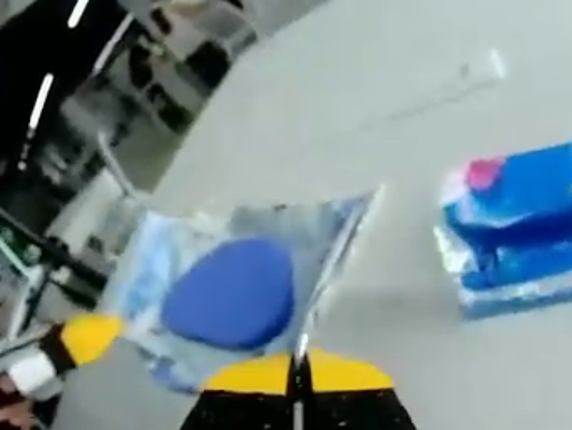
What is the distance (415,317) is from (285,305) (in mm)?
100

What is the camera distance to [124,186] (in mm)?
1615

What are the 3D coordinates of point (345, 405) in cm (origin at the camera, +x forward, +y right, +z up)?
(7.9, 1.5, -4.8)

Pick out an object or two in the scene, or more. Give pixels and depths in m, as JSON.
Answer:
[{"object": "blue tissue pack", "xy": [544, 221], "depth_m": 0.162}]

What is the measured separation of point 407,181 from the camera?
286mm

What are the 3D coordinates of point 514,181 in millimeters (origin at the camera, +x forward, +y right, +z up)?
(201, 153, 20)

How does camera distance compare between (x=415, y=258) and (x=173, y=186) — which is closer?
(x=415, y=258)

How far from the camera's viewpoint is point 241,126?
645 mm

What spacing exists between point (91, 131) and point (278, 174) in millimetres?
4536

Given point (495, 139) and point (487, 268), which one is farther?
point (495, 139)

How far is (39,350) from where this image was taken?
19.0cm

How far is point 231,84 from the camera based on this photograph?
0.898 metres

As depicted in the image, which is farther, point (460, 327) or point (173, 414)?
point (173, 414)

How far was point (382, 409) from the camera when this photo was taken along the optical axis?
0.076 meters

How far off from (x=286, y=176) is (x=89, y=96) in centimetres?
455.5

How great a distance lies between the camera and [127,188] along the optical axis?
5.116ft

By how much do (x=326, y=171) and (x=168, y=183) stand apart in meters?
0.496

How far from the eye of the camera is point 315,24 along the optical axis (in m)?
0.742
